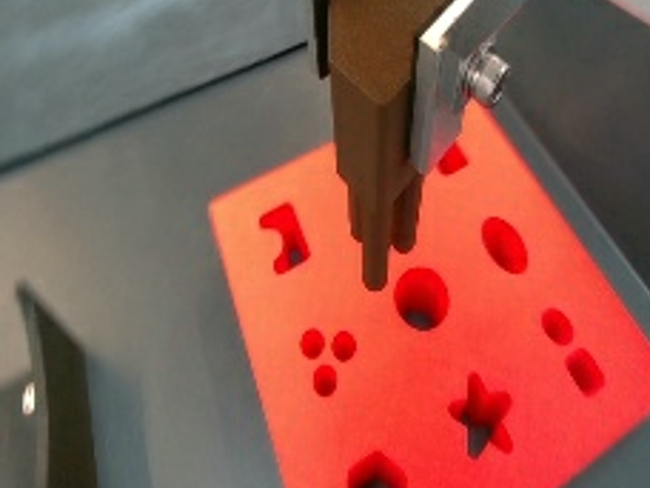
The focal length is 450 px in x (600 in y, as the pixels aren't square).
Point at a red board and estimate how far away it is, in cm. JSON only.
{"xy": [434, 409], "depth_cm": 26.1}
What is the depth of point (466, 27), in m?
0.110
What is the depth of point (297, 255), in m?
0.353
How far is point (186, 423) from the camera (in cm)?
30.7
